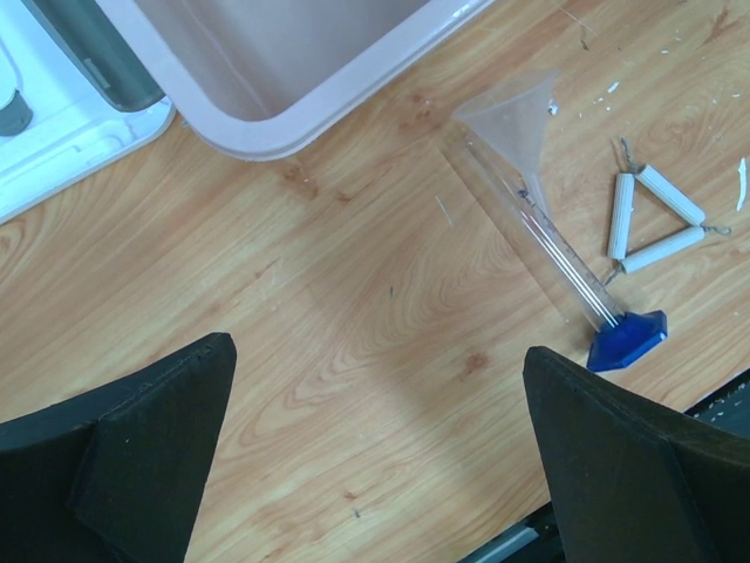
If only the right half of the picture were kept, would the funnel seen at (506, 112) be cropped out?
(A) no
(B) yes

(A)

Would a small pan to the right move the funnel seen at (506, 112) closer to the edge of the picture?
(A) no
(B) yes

(A)

